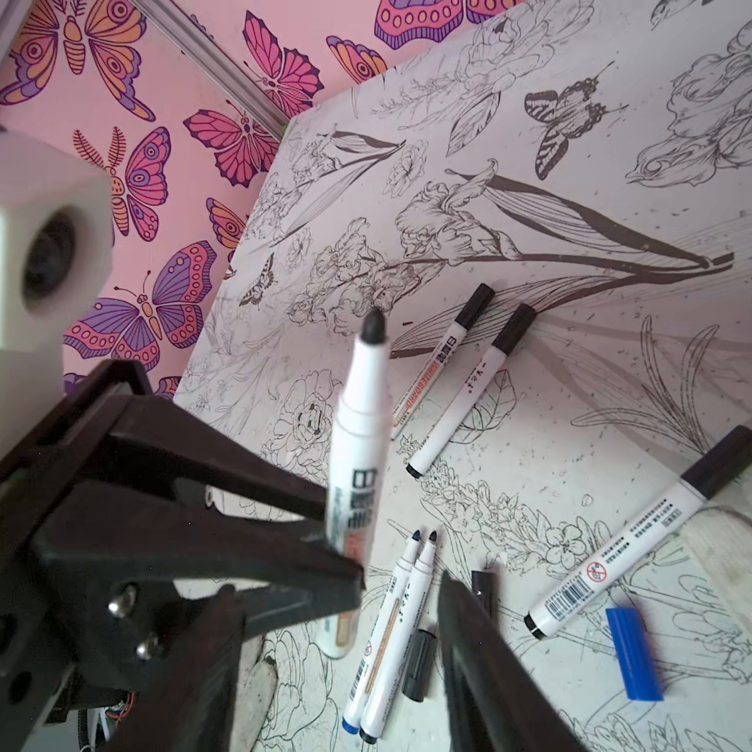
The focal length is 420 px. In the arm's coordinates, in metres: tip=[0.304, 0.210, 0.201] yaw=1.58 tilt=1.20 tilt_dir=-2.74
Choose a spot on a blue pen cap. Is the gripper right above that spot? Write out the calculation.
Blue pen cap: at (638, 672)
Spot straight below the gripper: (604, 641)
Gap right in the picture ≈ 0.014 m
Gap up in the picture ≈ -0.012 m
Picture right, in the arm's axes = (cos(yaw), sin(yaw)) = (cos(1.58), sin(1.58)) = (-0.009, 1.000)
Picture up, in the arm's axes = (-sin(yaw), cos(yaw)) = (-1.000, -0.009)
Move = gap right × picture right + gap up × picture up = 0.014 × (-0.009, 1.000) + (-0.012) × (-1.000, -0.009) = (0.012, 0.014) m
Target = tip + move = (0.304, 0.210) + (0.012, 0.014) = (0.316, 0.224) m
Length of the move = √(0.012² + 0.014²) = 0.018 m
Lined up (within 0.02 m)? 0.018 < 0.02, so yes
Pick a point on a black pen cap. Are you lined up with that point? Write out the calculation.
Black pen cap: at (517, 324)
Spot straight below the gripper: (604, 641)
Gap right in the picture ≈ 0.004 m
Gap up in the picture ≈ 0.173 m
Picture right, in the arm's axes = (cos(yaw), sin(yaw)) = (cos(1.58), sin(1.58)) = (-0.009, 1.000)
Picture up, in the arm's axes = (-sin(yaw), cos(yaw)) = (-1.000, -0.009)
Move = gap right × picture right + gap up × picture up = 0.004 × (-0.009, 1.000) + 0.173 × (-1.000, -0.009) = (-0.173, 0.002) m
Target = tip + move = (0.304, 0.210) + (-0.173, 0.002) = (0.131, 0.212) m
Length of the move = √((-0.173)² + 0.002²) = 0.173 m
Lined up (within 0.02 m)? 0.173 ≥ 0.02, so no
